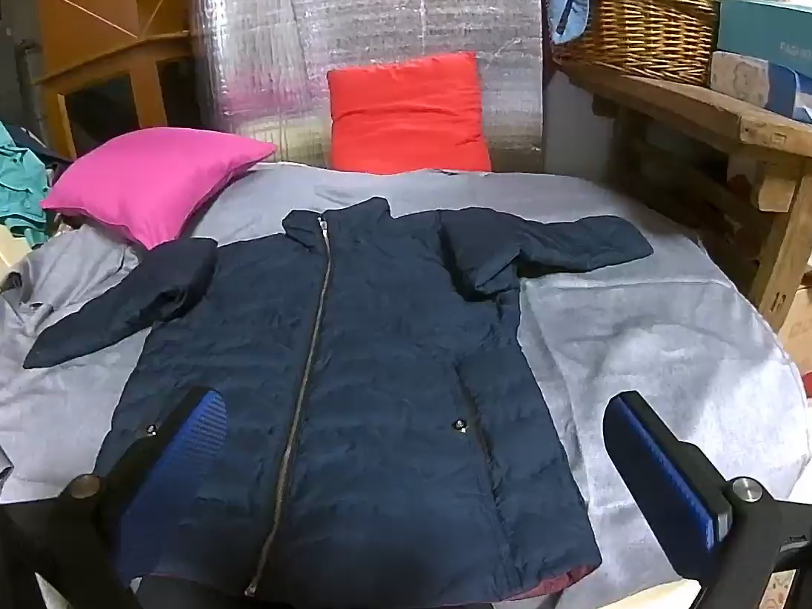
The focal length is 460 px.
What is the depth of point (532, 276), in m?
0.61
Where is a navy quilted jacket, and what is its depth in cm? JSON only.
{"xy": [393, 465], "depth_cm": 34.0}
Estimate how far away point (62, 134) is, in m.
1.02
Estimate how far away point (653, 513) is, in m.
0.08
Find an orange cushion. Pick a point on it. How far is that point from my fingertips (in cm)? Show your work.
Where the fingertips would meet: pixel (413, 381), depth: about 12.9 cm
Orange cushion: pixel (413, 114), depth: about 110.5 cm
Forward = object depth - fingertip depth = 110.5 - 12.9 = 97.6 cm
Right of the fingertips: about 0.8 cm
Down from the fingertips: about -39.3 cm
Straight-line distance = sqrt(forward^2 + right^2 + down^2) = sqrt(97.6^2 + 0.8^2 + (-39.3)^2) = 105.2 cm
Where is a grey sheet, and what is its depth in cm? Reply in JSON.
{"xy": [661, 324], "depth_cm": 48.0}
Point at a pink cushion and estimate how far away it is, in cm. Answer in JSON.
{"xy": [142, 184], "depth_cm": 72.6}
